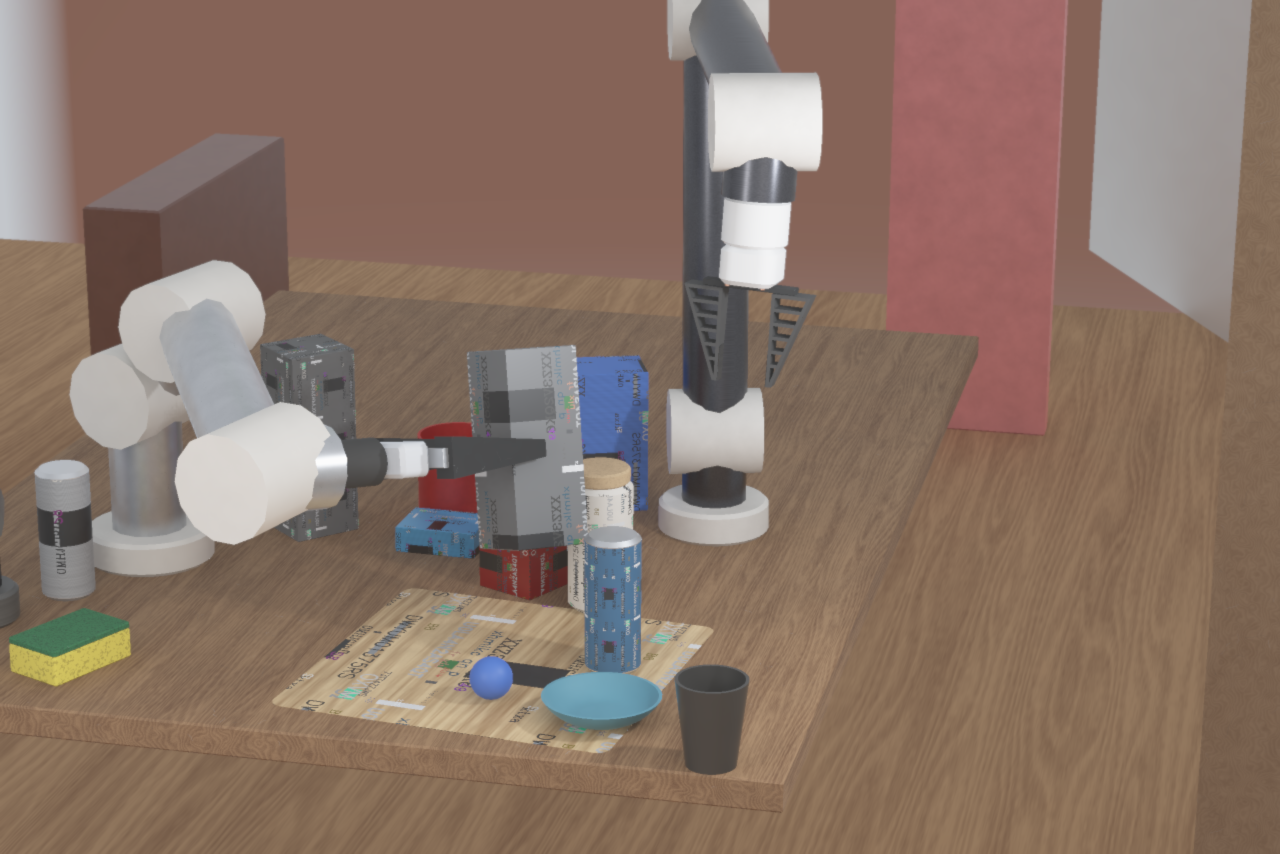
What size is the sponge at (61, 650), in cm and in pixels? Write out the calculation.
Actual size: about 11.6 cm
Edges: (11, 670), (128, 624)
Apparent size = sqrt((128 - 11)^2 + (670 - 624)^2) = 126 px
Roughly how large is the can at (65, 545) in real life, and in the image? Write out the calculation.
Actual size: about 14.1 cm
Edges: (61, 460), (69, 600)
Apparent size = sqrt((69 - 61)^2 + (600 - 460)^2) = 140 px
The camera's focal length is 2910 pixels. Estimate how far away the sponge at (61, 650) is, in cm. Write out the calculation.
Distance from the camera = focal length * actual size / apparent size = 2910 * 11.6 / 126 = 267.9 cm
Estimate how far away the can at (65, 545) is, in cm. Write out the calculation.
Distance from the camera = focal length * actual size / apparent size = 2910 * 14.1 / 140 = 293.1 cm
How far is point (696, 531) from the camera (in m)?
3.063
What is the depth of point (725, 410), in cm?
304.9
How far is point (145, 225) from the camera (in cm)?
556.9
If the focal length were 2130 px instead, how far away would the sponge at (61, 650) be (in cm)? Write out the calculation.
Distance from the camera = focal length * actual size / apparent size = 2130 * 11.6 / 126 = 196.1 cm
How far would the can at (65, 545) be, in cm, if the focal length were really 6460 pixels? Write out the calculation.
Distance from the camera = focal length * actual size / apparent size = 6460 * 14.1 / 140 = 650.6 cm
